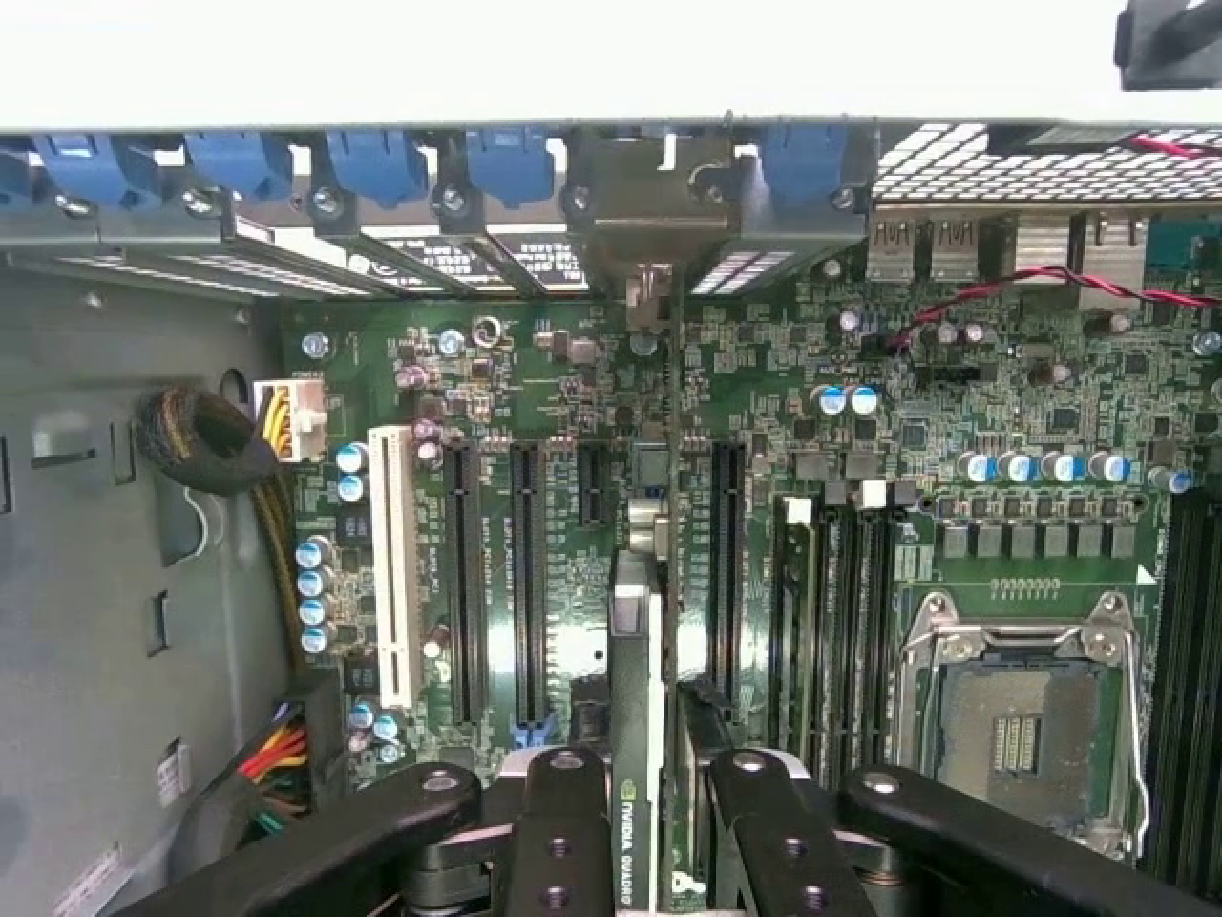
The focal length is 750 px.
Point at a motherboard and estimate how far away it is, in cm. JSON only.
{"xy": [902, 524], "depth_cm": 23.2}
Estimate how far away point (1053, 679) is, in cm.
23.9
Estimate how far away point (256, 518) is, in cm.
22.8
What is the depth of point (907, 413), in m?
0.229
